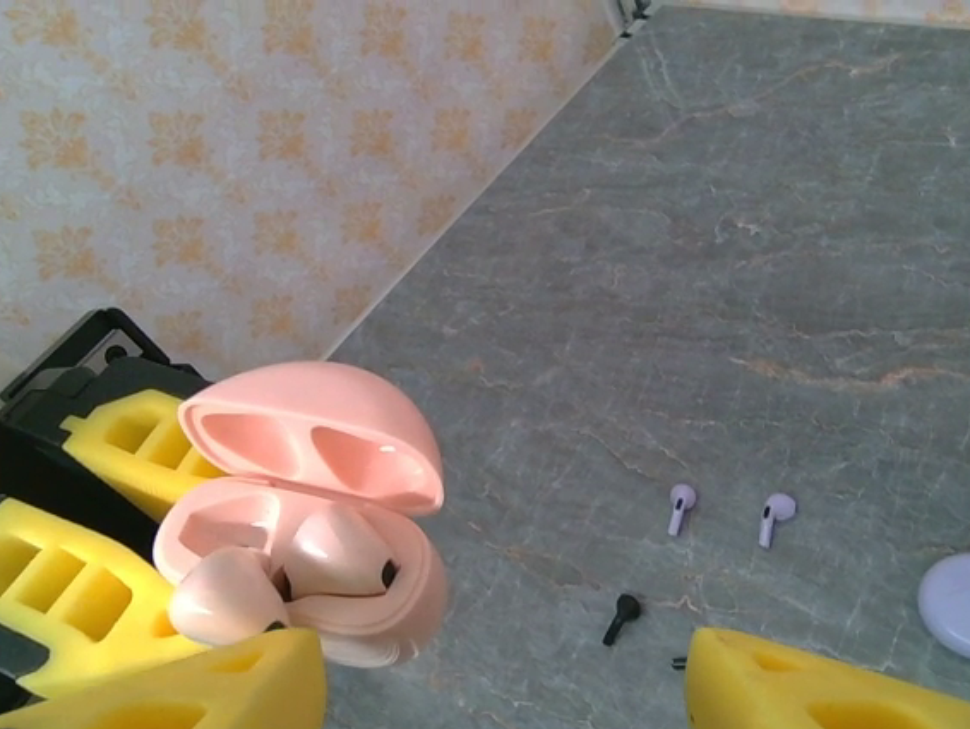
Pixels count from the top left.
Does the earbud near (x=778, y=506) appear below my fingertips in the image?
No.
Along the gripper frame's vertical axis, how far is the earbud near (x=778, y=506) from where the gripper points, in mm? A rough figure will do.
147 millimetres down.
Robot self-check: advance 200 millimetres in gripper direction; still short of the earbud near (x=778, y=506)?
Yes.
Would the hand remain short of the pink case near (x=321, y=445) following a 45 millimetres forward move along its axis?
No.
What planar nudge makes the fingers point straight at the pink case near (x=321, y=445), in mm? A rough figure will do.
30 millimetres to the left, then 20 millimetres up.
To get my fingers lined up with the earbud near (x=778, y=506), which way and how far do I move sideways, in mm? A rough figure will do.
159 millimetres to the right.
